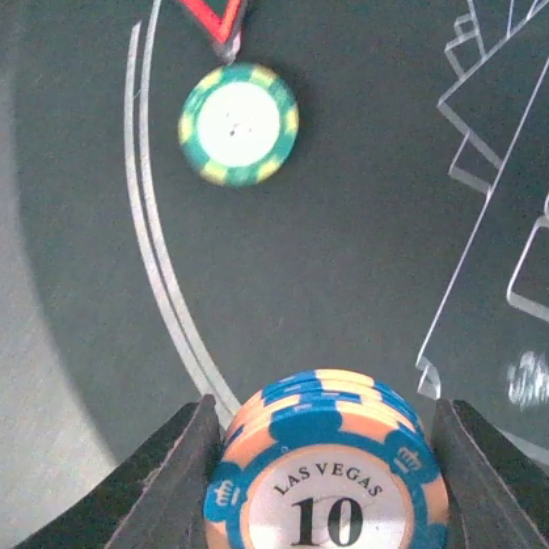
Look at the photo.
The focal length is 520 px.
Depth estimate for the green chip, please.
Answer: roughly 17.6 centimeters
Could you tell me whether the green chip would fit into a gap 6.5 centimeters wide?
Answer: yes
